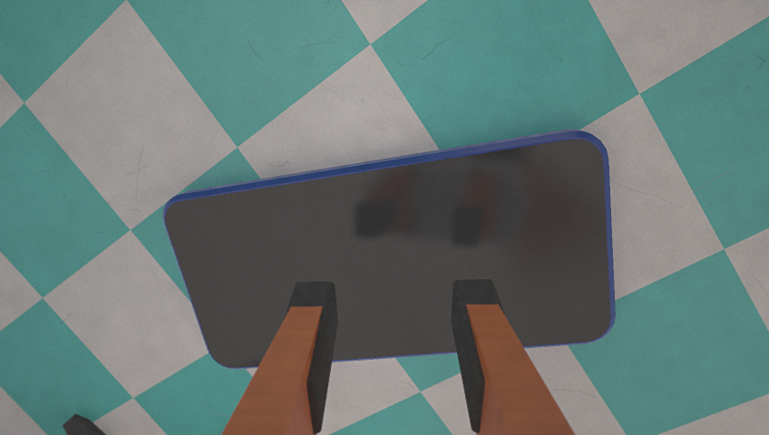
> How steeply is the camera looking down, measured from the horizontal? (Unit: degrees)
70 degrees.
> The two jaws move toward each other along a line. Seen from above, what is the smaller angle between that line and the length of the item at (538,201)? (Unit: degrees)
10 degrees.
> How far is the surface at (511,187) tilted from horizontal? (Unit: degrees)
0 degrees.
